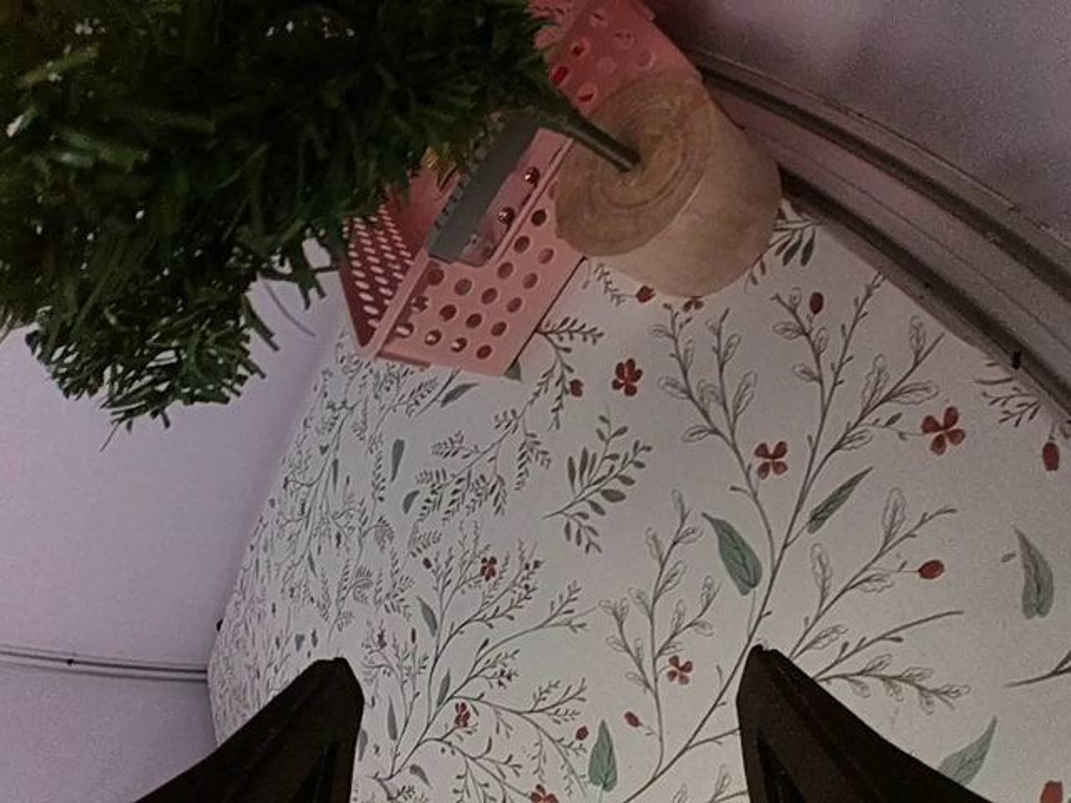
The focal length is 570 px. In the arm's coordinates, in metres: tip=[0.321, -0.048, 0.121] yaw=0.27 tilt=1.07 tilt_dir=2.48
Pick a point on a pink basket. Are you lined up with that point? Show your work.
Pink basket: at (422, 310)
Going straight down, the gripper lands at: (801, 627)
Error right in the picture ≈ -0.125 m
Error up in the picture ≈ 0.142 m
Picture right, in the arm's axes = (cos(yaw), sin(yaw)) = (cos(0.27), sin(0.27)) = (0.964, 0.267)
Picture up, in the arm's axes = (-sin(yaw), cos(yaw)) = (-0.267, 0.964)
Move = error right × picture right + error up × picture up = -0.125 × (0.964, 0.267) + 0.142 × (-0.267, 0.964) = (-0.158, 0.104) m
Target = tip + move = (0.321, -0.048) + (-0.158, 0.104) = (0.163, 0.056) m
Distance to move = √((-0.158)² + 0.104²) = 0.189 m
Lined up (within 0.02 m)? 0.189 ≥ 0.02, so no
